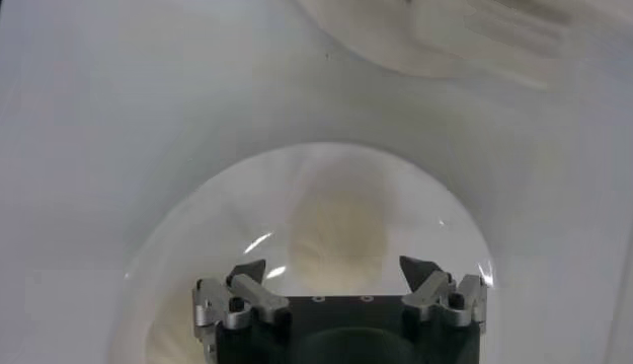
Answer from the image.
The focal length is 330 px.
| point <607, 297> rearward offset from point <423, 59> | 58 mm |
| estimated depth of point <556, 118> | 326 mm |
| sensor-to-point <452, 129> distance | 298 mm |
